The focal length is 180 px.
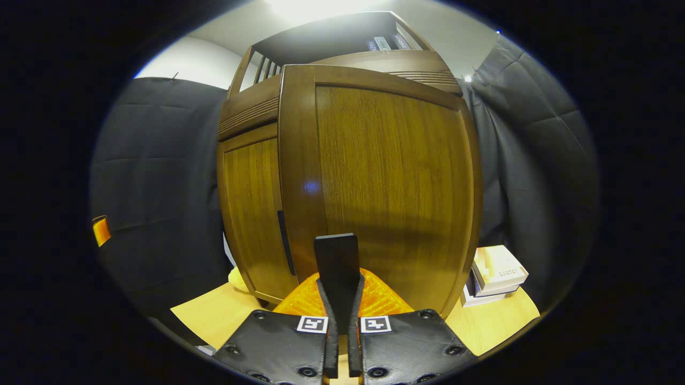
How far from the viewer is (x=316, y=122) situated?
15.7cm

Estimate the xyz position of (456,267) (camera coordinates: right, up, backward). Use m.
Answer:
(0.191, -0.138, -0.225)

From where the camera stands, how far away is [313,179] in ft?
0.525

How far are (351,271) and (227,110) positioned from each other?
48.7 centimetres

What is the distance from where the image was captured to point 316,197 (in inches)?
6.37

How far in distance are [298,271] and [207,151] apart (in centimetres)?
110.2

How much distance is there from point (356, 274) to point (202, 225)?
1.054 metres

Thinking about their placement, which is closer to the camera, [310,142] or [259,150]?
[310,142]

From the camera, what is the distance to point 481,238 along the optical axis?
758 millimetres

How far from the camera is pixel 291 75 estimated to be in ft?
0.448

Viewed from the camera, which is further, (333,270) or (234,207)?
(234,207)

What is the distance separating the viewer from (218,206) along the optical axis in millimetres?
816

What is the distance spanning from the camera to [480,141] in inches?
29.51

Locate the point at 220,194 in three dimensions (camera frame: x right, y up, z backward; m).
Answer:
(-0.304, 0.005, -0.343)

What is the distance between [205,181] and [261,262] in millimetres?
815

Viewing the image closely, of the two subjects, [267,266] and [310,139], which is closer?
[310,139]

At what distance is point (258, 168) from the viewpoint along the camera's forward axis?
30.8 centimetres
